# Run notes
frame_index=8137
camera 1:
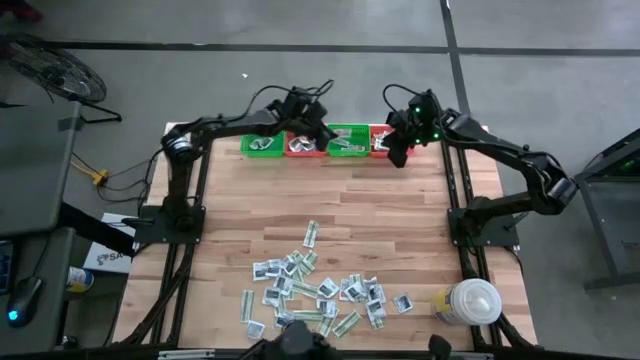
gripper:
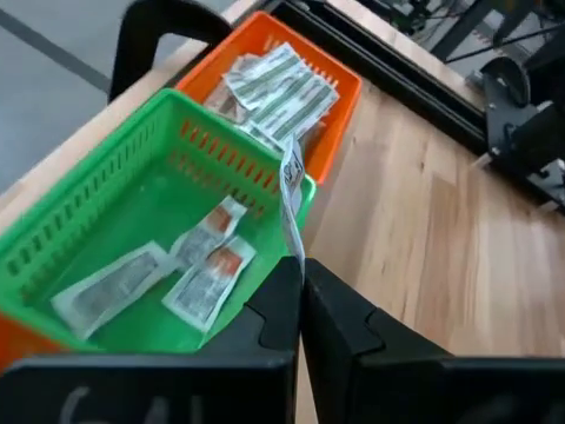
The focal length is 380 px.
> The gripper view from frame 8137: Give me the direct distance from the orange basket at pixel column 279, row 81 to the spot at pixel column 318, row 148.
0.06 m
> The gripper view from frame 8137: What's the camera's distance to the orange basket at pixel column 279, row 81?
0.30 m
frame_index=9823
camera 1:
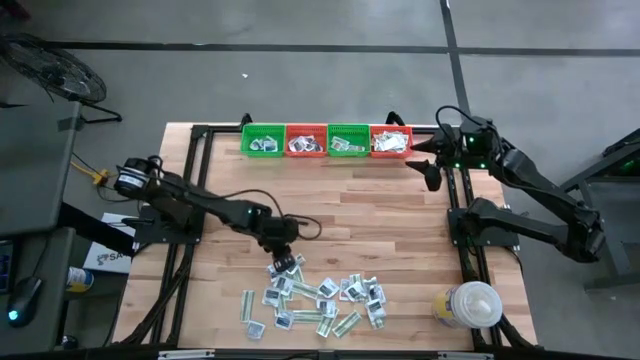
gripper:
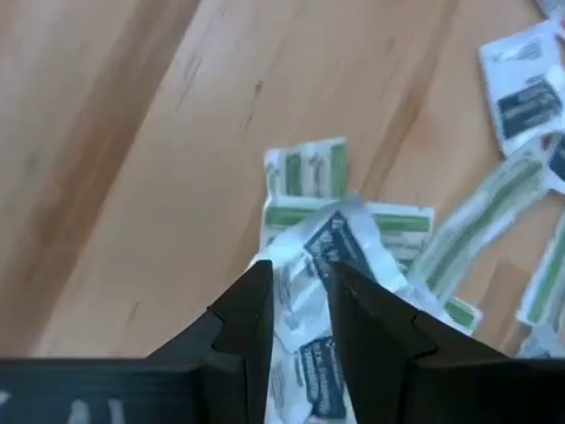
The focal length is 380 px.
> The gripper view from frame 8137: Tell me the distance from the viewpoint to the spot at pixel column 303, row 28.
0.45 m
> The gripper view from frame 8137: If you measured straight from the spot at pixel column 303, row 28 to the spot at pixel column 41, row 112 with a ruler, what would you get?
1.09 m
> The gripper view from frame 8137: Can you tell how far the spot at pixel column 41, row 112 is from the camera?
1.19 m
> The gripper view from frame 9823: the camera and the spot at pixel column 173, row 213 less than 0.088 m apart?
No
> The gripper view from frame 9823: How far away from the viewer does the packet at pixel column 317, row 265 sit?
0.15 m
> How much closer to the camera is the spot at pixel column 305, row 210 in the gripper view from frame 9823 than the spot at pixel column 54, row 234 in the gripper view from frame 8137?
0.03 m
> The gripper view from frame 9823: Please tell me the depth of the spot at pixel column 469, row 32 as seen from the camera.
0.17 m
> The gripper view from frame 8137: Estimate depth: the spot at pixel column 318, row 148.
0.30 m
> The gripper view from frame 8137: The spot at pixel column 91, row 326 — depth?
0.19 m
